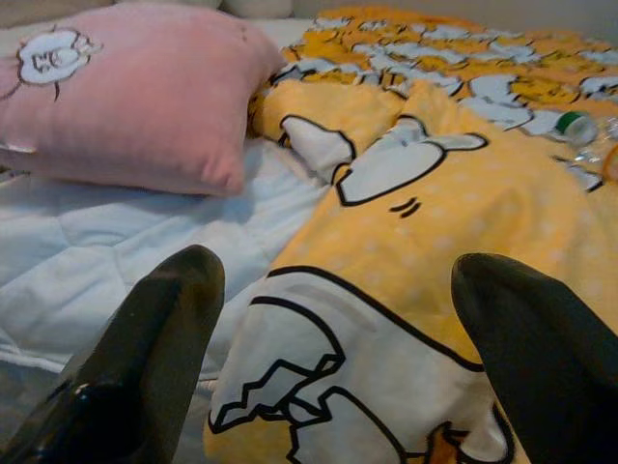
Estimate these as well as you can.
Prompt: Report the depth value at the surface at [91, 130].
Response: 32.7 centimetres

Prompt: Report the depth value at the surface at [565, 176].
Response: 30.3 centimetres

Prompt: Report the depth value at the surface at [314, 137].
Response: 41.8 centimetres

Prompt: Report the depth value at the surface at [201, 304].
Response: 8.4 centimetres

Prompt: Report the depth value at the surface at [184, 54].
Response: 37.9 centimetres

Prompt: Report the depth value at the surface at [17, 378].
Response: 37.1 centimetres

